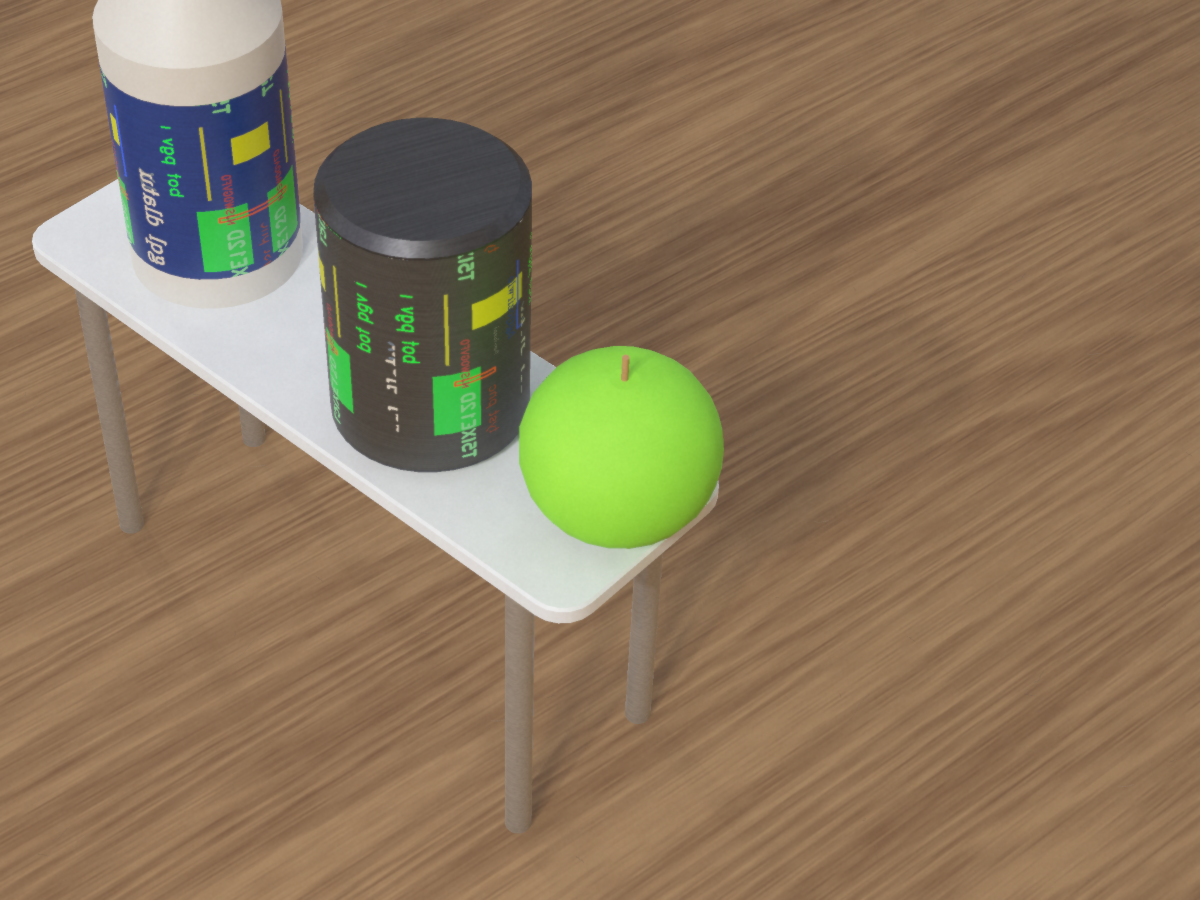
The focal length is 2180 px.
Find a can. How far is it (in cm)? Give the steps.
Location: (426, 292)
Edges: (422, 118), (422, 471)
Span in the image = 471 − 118 = 353 px
Physical span ≈ 12.6 cm
Distance from the camera = focal length × physical span ÷ span in the image = 2180 × 12.6 ÷ 353 = 77.8 cm
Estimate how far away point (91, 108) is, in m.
1.19
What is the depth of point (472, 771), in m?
0.89
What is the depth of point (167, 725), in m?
0.90
